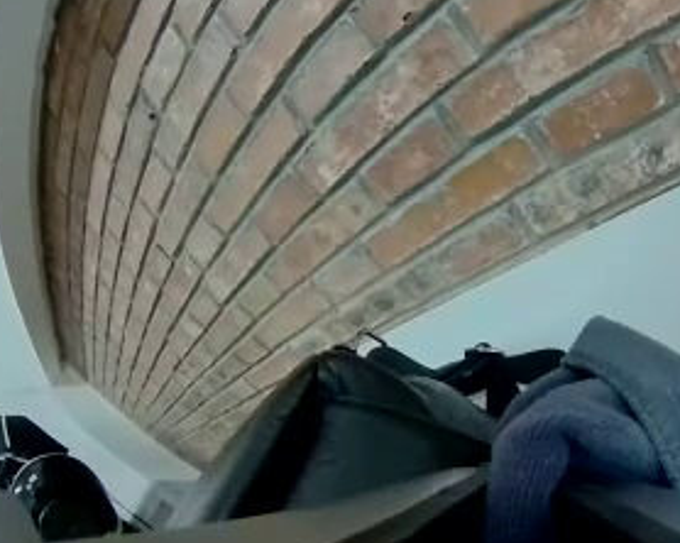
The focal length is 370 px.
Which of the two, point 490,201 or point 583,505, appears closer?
point 583,505

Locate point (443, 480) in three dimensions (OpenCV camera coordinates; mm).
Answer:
(25, 59, 93)

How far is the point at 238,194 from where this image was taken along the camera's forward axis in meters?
0.52

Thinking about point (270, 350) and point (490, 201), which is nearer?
point (490, 201)

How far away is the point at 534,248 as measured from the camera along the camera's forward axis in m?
0.34

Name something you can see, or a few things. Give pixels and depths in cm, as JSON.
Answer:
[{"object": "cloth", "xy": [646, 402], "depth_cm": 6.9}, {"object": "backpack", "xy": [341, 417], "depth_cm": 14.7}]

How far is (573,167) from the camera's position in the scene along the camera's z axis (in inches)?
10.91

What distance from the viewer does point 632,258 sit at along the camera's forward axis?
0.23 meters

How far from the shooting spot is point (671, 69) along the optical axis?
0.613 feet

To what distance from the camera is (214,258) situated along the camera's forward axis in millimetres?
641

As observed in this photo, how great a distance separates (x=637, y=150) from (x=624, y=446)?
0.29 m

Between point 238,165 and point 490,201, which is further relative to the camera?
point 238,165

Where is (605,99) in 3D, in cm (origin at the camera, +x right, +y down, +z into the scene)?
(20.1, -15.0, 23.1)

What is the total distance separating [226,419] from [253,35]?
3.440 ft

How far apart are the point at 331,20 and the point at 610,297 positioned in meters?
0.35

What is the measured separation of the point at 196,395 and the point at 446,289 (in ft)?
3.11

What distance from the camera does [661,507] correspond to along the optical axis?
2.01 inches

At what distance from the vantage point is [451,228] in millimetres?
384
